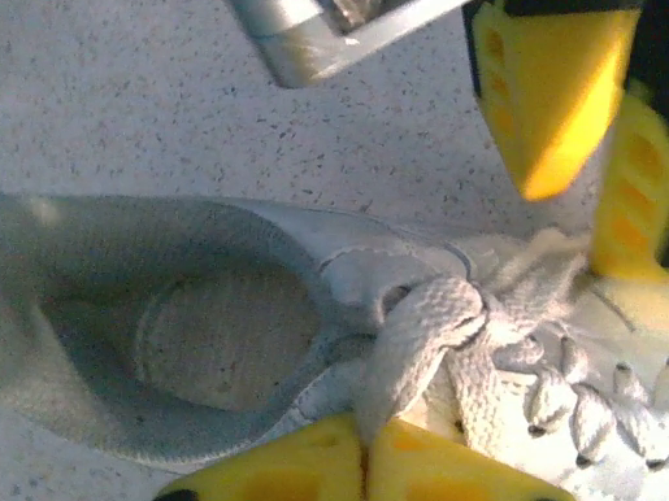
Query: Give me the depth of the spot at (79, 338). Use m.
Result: Around 0.135 meters.
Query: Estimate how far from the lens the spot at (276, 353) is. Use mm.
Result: Around 186 millimeters.
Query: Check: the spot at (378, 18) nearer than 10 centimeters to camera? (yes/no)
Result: Yes.
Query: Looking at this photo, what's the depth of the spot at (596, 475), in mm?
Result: Around 93 millimeters.
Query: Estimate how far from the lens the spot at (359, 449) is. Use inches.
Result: Around 3.1 inches.
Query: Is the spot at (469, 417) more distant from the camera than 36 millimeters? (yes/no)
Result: Yes.
